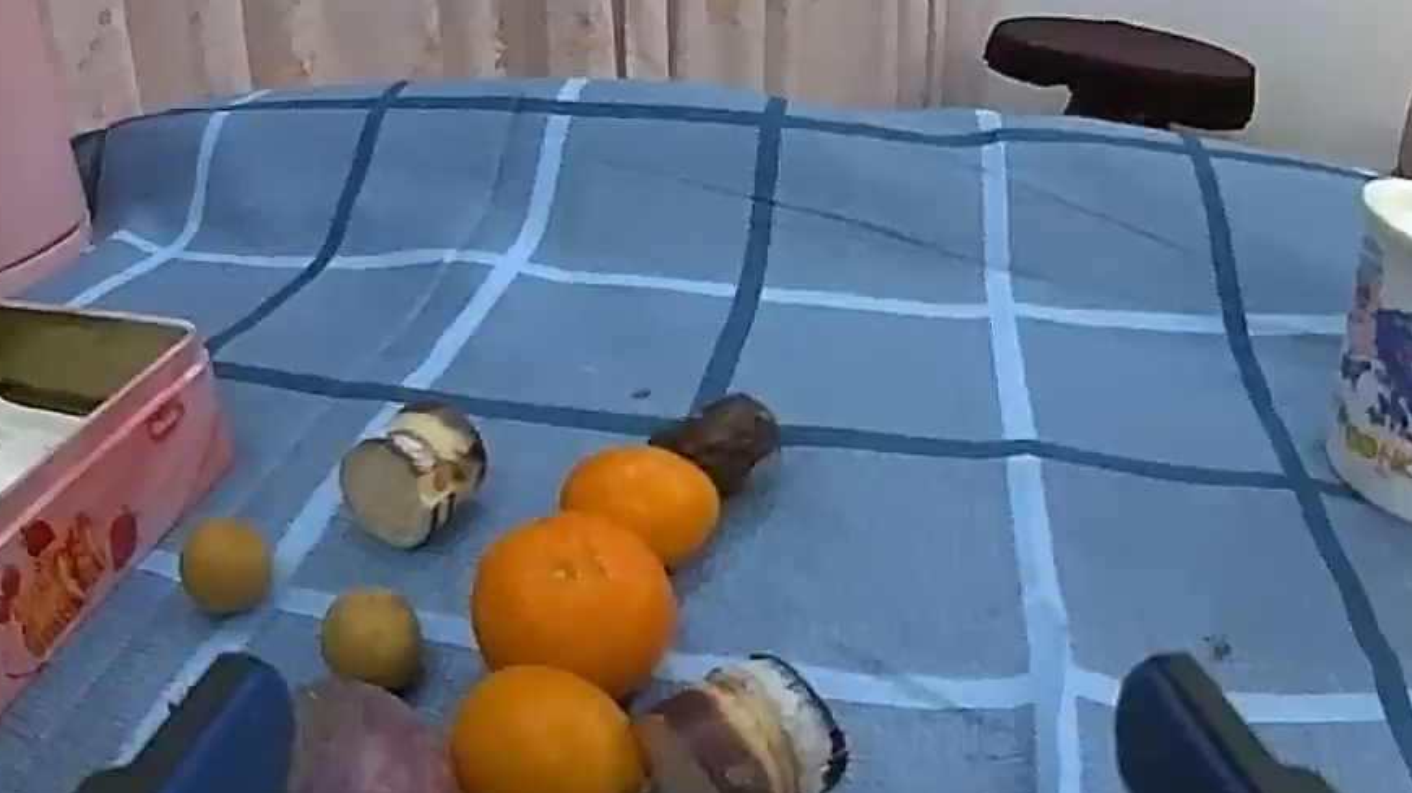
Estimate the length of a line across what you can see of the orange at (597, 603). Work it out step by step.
Physical size ≈ 4.6 cm
Endpoints: (474, 573), (672, 622)
Size in the image = √((672 − 474)² + (622 − 573)²) = 204 px
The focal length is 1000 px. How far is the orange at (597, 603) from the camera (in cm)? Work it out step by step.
Distance from the camera = focal length × physical size / size in the image = 1000 × 4.6 / 204 = 22.5 cm
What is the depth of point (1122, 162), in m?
0.426
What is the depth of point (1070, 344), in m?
0.372
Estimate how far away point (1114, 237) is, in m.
0.410
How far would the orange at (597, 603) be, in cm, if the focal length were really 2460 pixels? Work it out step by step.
Distance from the camera = focal length × physical size / size in the image = 2460 × 4.6 / 204 = 55.5 cm
